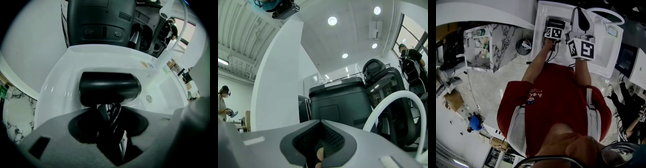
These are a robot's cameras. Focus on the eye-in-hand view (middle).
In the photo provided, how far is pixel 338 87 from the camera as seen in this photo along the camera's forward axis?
51.8 centimetres

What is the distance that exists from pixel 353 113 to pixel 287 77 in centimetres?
53.0

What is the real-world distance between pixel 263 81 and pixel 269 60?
0.460ft

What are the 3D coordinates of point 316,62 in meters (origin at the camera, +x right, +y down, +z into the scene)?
(-0.637, -2.148, 6.174)

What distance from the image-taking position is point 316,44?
467.6 cm

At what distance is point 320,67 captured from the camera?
6.77 meters

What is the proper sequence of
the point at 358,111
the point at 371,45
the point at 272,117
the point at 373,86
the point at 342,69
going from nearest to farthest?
1. the point at 272,117
2. the point at 358,111
3. the point at 373,86
4. the point at 371,45
5. the point at 342,69

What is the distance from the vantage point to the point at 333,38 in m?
4.40

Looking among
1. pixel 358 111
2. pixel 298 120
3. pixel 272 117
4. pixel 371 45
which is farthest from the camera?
pixel 371 45

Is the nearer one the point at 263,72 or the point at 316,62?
the point at 263,72

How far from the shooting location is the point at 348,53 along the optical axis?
5.46m

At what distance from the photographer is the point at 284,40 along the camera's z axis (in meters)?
0.43

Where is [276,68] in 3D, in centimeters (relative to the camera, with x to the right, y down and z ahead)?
(-27.1, -9.8, 32.3)

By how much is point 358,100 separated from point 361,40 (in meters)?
6.26

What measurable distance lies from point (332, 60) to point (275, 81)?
6.32m

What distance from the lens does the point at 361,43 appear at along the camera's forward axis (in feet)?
15.14

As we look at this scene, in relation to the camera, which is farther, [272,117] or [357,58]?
[357,58]

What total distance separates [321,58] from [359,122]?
6.11 m

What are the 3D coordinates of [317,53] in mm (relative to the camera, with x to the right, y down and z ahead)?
(-454, -2690, 5378)

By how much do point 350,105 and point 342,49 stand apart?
5904 millimetres

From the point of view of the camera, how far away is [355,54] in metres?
5.54

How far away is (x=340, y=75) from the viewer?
6.73 meters

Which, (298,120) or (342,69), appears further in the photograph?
(342,69)
